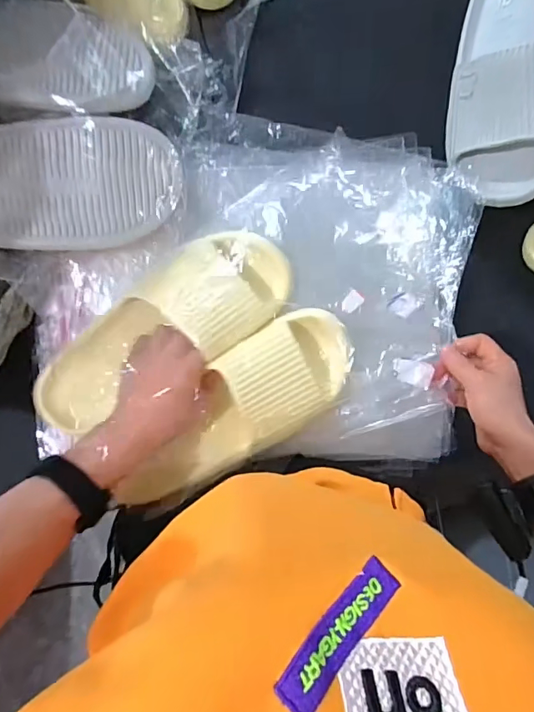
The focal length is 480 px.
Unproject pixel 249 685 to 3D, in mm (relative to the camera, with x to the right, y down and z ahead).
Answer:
(-5, 107, 152)

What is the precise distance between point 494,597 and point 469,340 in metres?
0.29

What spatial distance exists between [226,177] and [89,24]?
165 millimetres

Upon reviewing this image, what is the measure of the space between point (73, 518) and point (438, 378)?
13.34 inches

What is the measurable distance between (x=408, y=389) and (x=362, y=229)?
165mm

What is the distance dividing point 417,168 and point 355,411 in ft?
0.83

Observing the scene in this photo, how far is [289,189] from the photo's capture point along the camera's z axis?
0.49 m

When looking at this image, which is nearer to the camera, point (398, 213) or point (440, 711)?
point (440, 711)

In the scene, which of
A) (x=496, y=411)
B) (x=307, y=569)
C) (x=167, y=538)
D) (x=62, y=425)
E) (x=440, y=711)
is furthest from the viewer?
(x=62, y=425)

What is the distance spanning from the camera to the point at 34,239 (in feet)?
1.45

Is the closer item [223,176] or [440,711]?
[440,711]

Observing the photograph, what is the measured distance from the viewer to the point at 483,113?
0.48 m

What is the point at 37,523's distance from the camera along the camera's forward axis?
33.7 cm

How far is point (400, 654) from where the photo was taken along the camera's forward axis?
16.5 centimetres

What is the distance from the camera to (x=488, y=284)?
56.5cm

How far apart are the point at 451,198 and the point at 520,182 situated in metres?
0.08

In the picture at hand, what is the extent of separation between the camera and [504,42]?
0.51m

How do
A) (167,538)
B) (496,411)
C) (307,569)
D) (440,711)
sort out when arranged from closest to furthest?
(440,711), (307,569), (167,538), (496,411)

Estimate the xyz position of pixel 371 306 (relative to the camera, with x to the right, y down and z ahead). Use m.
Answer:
(0.107, -0.050, 0.482)

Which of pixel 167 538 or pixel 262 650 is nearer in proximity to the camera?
pixel 262 650

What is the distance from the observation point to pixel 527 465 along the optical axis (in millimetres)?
382

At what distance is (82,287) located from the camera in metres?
0.48

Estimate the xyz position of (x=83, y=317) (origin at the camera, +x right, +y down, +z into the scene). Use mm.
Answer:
(-179, -37, 484)
